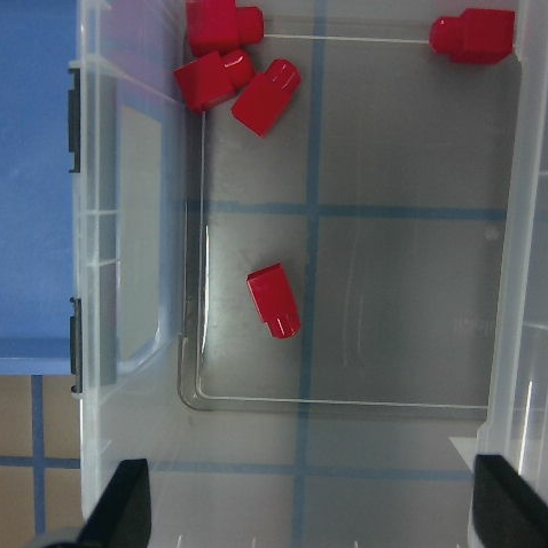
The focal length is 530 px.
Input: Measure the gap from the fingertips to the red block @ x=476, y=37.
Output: 35.8 cm
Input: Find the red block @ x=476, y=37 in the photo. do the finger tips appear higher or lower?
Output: lower
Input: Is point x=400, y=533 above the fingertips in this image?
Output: no
